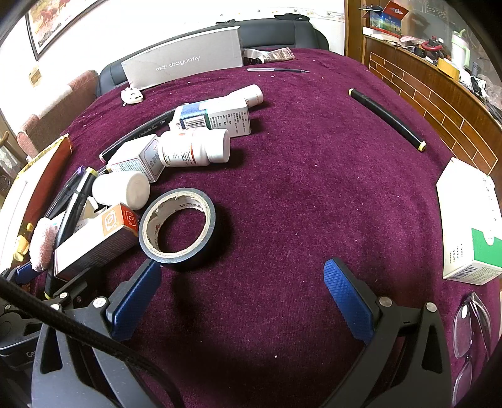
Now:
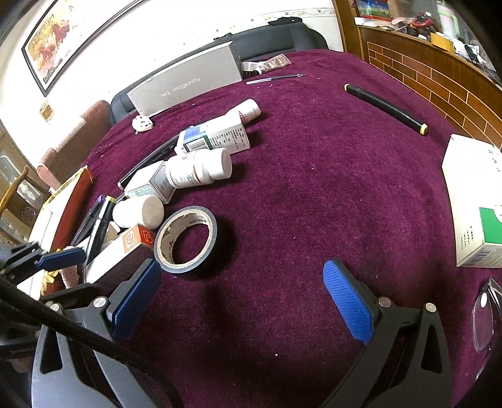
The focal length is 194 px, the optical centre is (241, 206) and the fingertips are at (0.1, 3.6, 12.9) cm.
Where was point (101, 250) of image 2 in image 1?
[76, 229]
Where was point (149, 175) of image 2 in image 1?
[139, 148]
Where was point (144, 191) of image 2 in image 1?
[131, 166]
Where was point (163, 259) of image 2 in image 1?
[149, 246]
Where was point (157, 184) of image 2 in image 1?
[146, 159]
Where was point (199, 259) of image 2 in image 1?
[193, 249]
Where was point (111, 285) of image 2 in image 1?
[86, 270]
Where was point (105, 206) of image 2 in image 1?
[85, 179]
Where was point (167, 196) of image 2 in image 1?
[155, 174]
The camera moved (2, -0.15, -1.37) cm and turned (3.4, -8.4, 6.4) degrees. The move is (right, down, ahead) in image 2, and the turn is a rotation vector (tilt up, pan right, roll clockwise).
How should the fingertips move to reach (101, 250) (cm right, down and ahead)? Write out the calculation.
In image 1: (76, 229)
Lens distortion: too large to triangulate
Estimated depth ≈ 17.0 cm
Right of the camera ≈ -15.6 cm
Down from the camera ≈ 4.9 cm
Offset = (right, down, depth) - fingertips = (-15.6, 4.9, 17.0) - (0.1, 3.6, 12.9) = (-15.7, 1.3, 4.1) cm
Between the fingers? no
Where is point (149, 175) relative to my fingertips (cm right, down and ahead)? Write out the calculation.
In image 1: (139, 148)
Lens distortion: too large to triangulate
Estimated depth ≈ 18.1 cm
Right of the camera ≈ -9.4 cm
Down from the camera ≈ -3.2 cm
Offset = (right, down, depth) - fingertips = (-9.4, -3.2, 18.1) - (0.1, 3.6, 12.9) = (-9.5, -6.8, 5.2) cm
Between the fingers? no
